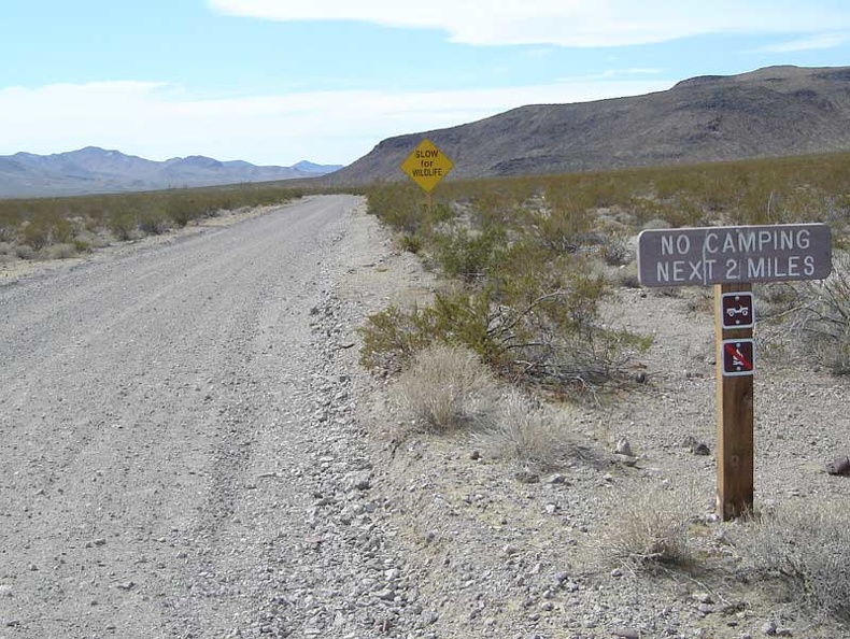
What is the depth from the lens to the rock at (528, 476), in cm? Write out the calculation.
Opposite edges: (514, 476), (538, 476)
Real size across the line of sight ≈ 16.1 cm
Size in the image = 538 - 514 = 24 px
Focal length ≈ 920 px
Depth = focal length · real size / size in the image = 920 · 16.1 / 24 = 617.2 cm
